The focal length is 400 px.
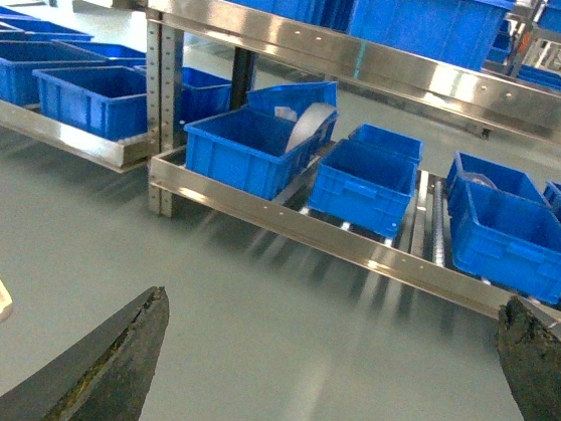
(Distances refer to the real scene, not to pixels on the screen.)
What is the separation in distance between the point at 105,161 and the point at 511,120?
4.237ft

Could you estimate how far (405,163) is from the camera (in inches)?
62.75

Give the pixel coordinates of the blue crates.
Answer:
(364, 187)

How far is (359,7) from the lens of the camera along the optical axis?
0.942 metres

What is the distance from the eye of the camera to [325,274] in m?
1.592

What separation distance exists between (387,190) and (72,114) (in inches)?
45.11

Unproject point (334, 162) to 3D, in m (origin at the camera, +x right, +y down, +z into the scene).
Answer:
(0.210, -0.189, 1.552)

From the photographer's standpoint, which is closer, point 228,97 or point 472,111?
point 472,111

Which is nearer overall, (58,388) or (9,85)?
(58,388)

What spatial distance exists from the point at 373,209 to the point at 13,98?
140.8cm

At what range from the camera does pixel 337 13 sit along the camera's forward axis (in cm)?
117.8

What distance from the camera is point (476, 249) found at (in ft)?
3.781

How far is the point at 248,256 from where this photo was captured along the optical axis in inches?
62.45

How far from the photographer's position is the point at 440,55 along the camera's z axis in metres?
0.938

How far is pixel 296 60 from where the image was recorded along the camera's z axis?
103.0 centimetres

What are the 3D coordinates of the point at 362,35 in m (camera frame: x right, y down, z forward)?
(0.201, -0.428, 0.971)

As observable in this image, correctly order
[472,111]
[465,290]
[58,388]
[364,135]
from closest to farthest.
[58,388], [472,111], [465,290], [364,135]

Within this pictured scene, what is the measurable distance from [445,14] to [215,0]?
565 millimetres
